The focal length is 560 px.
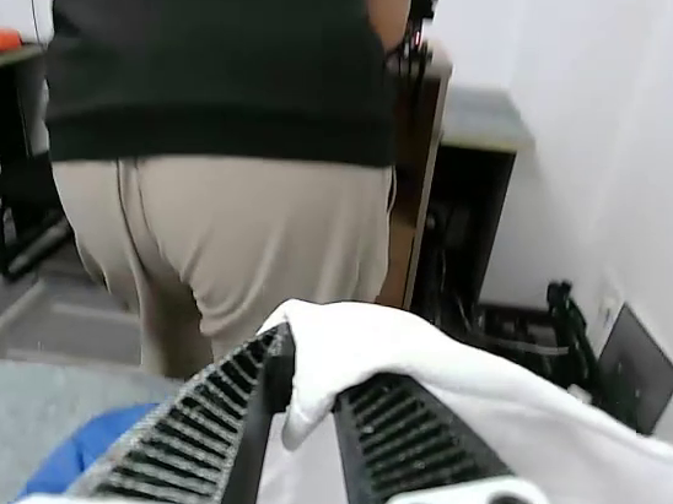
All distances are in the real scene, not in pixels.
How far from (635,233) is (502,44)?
1.688 ft

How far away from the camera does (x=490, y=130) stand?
1.227m

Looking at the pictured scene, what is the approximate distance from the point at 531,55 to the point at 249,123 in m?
0.983

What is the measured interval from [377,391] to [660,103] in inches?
45.78

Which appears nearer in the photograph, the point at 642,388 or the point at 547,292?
the point at 642,388

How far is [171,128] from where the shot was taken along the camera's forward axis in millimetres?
505

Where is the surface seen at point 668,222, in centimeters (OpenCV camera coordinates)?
(62.1, -5.5, 106.3)

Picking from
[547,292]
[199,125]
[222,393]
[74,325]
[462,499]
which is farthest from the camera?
[74,325]

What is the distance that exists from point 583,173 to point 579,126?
0.105m

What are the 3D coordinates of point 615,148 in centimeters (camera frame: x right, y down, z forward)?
(59.0, -21.8, 119.5)

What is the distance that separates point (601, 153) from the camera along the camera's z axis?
1.229m

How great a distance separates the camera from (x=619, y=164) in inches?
46.82

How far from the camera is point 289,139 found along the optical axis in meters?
0.513

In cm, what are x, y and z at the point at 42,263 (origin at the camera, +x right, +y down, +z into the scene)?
(-113.8, 4.3, 215.5)

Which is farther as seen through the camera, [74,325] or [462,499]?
[74,325]

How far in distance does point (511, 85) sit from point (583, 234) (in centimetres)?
39.0

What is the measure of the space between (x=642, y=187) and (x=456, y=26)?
0.547 metres

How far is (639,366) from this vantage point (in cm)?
117.6

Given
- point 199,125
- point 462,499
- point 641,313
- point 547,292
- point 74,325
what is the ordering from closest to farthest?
point 462,499
point 199,125
point 641,313
point 547,292
point 74,325

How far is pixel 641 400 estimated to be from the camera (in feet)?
3.833

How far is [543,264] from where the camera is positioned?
1.402m

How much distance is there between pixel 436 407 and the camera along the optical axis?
10.1 centimetres

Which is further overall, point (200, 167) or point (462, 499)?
point (200, 167)
